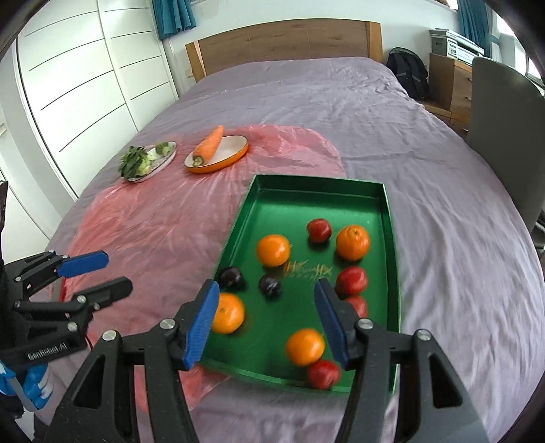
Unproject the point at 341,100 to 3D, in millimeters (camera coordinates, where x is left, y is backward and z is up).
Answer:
(-291, -659, 491)

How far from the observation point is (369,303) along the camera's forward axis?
21.2 centimetres

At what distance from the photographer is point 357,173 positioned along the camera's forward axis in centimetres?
36.2

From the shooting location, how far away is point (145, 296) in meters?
0.262

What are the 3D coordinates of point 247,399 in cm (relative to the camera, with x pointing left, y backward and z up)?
(2.0, -16.3, -17.6)

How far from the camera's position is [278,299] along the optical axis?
0.781 feet

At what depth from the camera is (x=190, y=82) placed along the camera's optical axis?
1498mm

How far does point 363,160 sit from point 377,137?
5.38 inches

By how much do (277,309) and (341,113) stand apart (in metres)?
0.619

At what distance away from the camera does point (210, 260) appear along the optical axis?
285 mm

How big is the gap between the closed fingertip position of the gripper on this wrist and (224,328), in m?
0.108

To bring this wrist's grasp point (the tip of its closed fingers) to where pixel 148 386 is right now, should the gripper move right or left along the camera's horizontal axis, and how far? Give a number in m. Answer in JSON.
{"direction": "left", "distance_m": 0.038}

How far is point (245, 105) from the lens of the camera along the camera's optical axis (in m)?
0.745

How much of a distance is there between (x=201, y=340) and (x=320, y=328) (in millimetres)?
164

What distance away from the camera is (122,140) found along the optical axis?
3.600ft

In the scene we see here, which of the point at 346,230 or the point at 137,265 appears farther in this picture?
the point at 137,265

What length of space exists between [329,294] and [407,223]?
252 mm

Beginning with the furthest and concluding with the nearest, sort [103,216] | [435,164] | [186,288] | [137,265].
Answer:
1. [103,216]
2. [435,164]
3. [137,265]
4. [186,288]

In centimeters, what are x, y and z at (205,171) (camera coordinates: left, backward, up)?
(13.6, -45.0, 13.0)

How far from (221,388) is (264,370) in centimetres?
5.2

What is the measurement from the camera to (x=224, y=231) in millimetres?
313

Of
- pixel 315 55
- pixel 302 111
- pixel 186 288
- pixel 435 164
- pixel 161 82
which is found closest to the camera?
pixel 186 288

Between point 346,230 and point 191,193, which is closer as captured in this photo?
point 346,230

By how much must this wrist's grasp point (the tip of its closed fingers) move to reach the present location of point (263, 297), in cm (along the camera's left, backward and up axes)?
(0.4, -11.3, -4.5)

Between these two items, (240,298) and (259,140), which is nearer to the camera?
(240,298)

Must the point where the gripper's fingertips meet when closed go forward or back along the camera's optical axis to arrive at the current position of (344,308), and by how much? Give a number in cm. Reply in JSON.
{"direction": "back", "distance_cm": 4.2}

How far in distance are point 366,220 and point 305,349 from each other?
0.676ft
